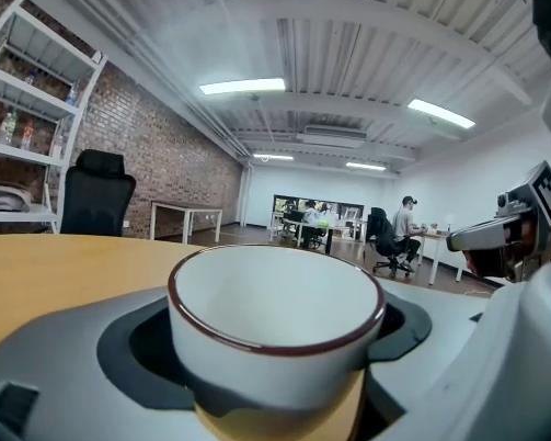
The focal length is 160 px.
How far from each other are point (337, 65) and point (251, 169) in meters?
3.859

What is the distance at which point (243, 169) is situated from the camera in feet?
17.450

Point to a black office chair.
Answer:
(96, 196)

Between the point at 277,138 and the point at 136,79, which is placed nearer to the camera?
the point at 136,79

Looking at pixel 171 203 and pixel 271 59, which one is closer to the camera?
pixel 271 59

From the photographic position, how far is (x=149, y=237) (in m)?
2.260

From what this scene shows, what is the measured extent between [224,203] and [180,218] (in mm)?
1908

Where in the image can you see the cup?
[275,312]

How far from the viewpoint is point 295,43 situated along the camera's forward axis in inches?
49.74

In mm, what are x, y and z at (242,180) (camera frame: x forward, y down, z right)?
(5235, -1301, -1083)

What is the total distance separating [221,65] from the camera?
167.9 cm

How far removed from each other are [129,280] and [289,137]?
403.2cm

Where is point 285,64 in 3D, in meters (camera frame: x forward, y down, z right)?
(1.622, -2.062, 0.144)

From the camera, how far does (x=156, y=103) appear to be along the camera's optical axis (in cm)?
173.7

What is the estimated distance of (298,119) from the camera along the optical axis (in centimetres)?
307.6

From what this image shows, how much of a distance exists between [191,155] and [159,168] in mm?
860

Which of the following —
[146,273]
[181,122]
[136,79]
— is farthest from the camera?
[181,122]

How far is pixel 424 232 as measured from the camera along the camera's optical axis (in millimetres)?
2043

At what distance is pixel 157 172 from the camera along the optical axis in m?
2.178
